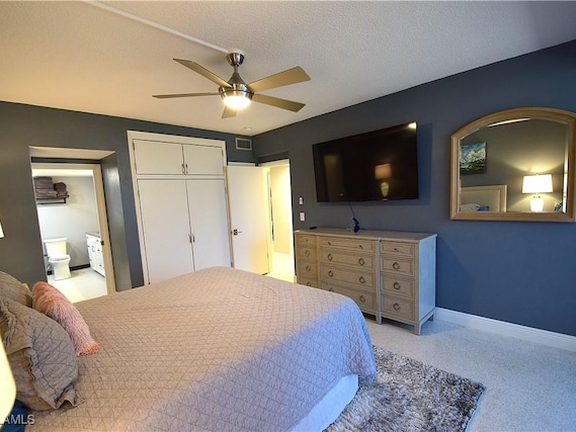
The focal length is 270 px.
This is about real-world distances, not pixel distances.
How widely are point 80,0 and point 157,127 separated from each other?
2.42 meters

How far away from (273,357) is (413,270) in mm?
1836

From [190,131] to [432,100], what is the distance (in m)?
3.21

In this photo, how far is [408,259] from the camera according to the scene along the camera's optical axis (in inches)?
105

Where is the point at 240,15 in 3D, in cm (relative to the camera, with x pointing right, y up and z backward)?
(-28, 120, -164)

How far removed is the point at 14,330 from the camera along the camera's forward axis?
1040 millimetres

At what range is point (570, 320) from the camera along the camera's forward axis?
7.54 feet

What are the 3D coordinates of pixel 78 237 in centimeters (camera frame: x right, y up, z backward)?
(-451, -46, -594)

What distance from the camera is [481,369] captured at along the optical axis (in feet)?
7.03

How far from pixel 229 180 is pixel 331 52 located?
274 cm

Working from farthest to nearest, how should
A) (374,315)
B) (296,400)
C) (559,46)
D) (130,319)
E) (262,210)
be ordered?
(262,210) > (374,315) > (559,46) > (130,319) > (296,400)

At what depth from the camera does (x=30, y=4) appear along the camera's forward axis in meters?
1.48

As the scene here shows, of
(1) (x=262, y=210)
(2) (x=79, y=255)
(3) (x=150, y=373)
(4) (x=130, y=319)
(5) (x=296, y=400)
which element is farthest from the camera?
(2) (x=79, y=255)

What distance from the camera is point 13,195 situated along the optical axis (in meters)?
2.82

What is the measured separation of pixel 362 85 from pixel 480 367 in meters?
2.73

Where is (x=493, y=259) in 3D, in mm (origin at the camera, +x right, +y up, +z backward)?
(1968, -416, -2616)

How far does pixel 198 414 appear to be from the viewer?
1.09 m

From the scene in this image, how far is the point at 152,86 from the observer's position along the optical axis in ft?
8.43

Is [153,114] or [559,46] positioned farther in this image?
[153,114]

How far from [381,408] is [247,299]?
1132 mm

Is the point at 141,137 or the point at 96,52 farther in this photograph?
the point at 141,137

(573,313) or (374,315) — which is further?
(374,315)

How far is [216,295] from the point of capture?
208 cm
